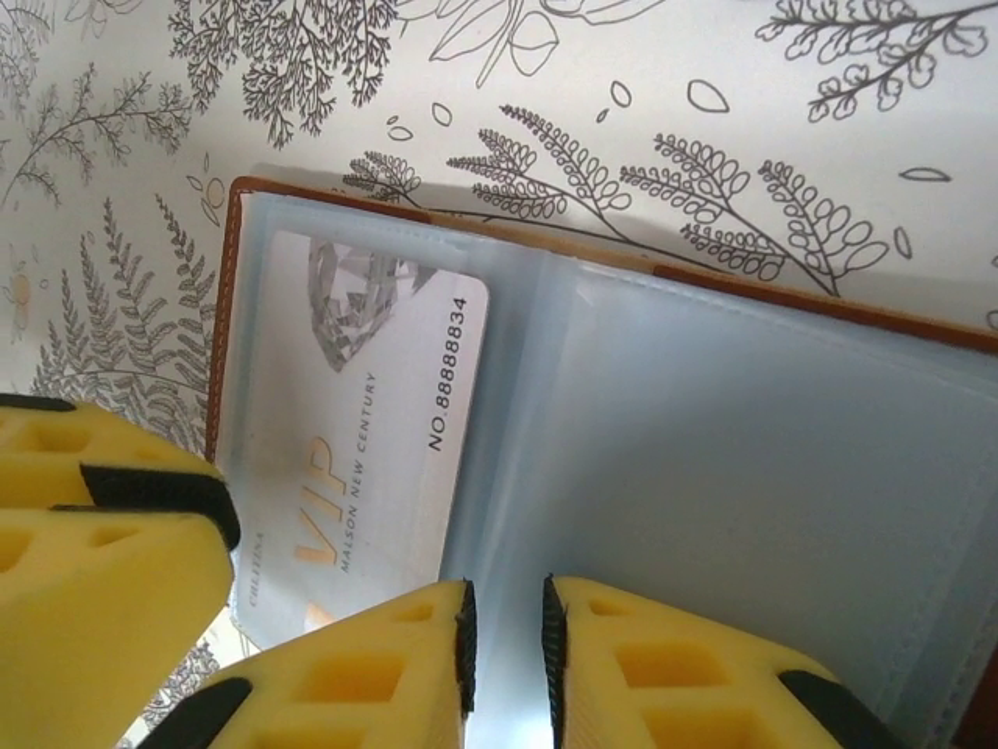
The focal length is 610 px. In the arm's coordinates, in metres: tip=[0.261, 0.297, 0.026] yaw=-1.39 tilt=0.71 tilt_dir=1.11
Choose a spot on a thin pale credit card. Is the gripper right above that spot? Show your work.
Thin pale credit card: pixel (368, 336)
Spot straight below the gripper: (520, 600)
Offset right in the picture ≈ -0.027 m
Offset up in the picture ≈ 0.043 m
Picture right, in the arm's axes = (cos(yaw), sin(yaw)) = (cos(-1.39), sin(-1.39)) = (0.180, -0.984)
Picture up, in the arm's axes = (-sin(yaw), cos(yaw)) = (0.984, 0.180)
Move = offset right × picture right + offset up × picture up = -0.027 × (0.180, -0.984) + 0.043 × (0.984, 0.180) = (0.037, 0.034) m
Target = tip + move = (0.261, 0.297) + (0.037, 0.034) = (0.298, 0.331) m
Distance to move = √(0.037² + 0.034²) = 0.050 m
Lined up (within 0.02 m)? 0.050 ≥ 0.02, so no
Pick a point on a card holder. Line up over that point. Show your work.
Card holder: pixel (771, 468)
Spot straight below the gripper: (520, 600)
Offset right in the picture ≈ 0.037 m
Offset up in the picture ≈ 0.025 m
Picture right, in the arm's axes = (cos(yaw), sin(yaw)) = (cos(-1.39), sin(-1.39)) = (0.180, -0.984)
Picture up, in the arm's axes = (-sin(yaw), cos(yaw)) = (0.984, 0.180)
Move = offset right × picture right + offset up × picture up = 0.037 × (0.180, -0.984) + 0.025 × (0.984, 0.180) = (0.031, -0.032) m
Target = tip + move = (0.261, 0.297) + (0.031, -0.032) = (0.292, 0.265) m
Distance to move = √(0.031² + (-0.032)²) = 0.045 m
Lined up to begin with (within 0.02 m)? 0.045 ≥ 0.02, so no
